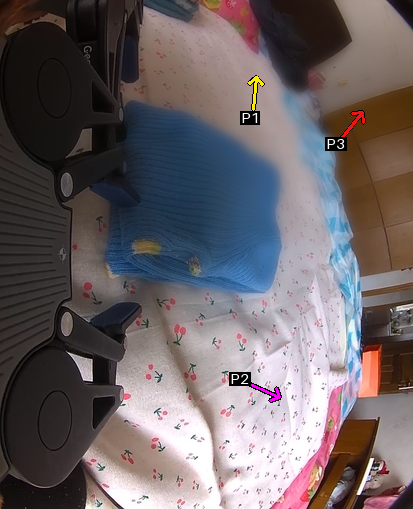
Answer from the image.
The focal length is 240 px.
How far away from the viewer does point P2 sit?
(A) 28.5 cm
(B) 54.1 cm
A
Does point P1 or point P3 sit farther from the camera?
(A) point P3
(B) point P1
A
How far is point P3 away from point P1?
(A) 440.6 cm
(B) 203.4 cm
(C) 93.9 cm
B
